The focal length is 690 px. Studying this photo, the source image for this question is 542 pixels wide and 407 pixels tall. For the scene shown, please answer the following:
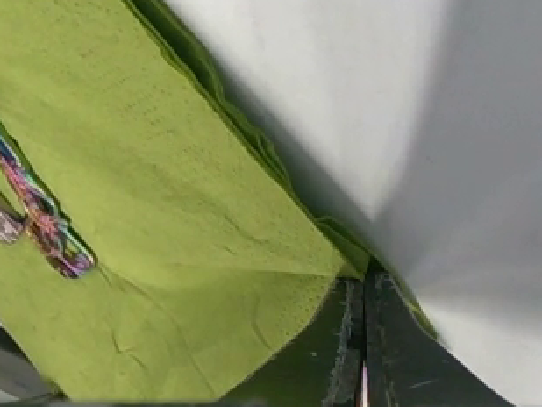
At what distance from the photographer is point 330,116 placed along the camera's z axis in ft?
0.38

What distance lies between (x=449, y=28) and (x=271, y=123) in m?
0.04

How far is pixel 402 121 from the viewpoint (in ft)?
0.35

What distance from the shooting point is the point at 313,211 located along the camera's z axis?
141 millimetres

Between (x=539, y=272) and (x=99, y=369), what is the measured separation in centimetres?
19.5

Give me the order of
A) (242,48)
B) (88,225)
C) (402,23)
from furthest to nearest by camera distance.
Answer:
(88,225)
(242,48)
(402,23)

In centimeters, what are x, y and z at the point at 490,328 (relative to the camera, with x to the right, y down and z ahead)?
(4.7, 2.7, 14.2)

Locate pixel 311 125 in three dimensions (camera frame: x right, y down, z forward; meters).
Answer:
(0.007, -0.014, 0.119)

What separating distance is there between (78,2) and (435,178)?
0.222ft

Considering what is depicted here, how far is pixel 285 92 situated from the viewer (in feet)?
0.38

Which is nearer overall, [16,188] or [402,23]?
[402,23]

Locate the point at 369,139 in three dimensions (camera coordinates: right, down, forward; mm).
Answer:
(17, -11, 114)

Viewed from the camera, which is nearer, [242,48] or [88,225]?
[242,48]

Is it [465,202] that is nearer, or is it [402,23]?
[402,23]

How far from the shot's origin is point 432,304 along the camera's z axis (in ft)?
0.48

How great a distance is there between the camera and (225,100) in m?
0.12

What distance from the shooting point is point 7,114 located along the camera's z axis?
0.550 feet

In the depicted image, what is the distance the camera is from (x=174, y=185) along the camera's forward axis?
0.15 m

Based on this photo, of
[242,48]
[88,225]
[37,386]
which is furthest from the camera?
[37,386]

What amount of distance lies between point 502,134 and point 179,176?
0.235 ft

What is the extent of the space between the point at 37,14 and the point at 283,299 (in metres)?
0.08

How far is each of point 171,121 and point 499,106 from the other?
2.52 inches

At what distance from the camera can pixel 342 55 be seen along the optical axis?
103 millimetres
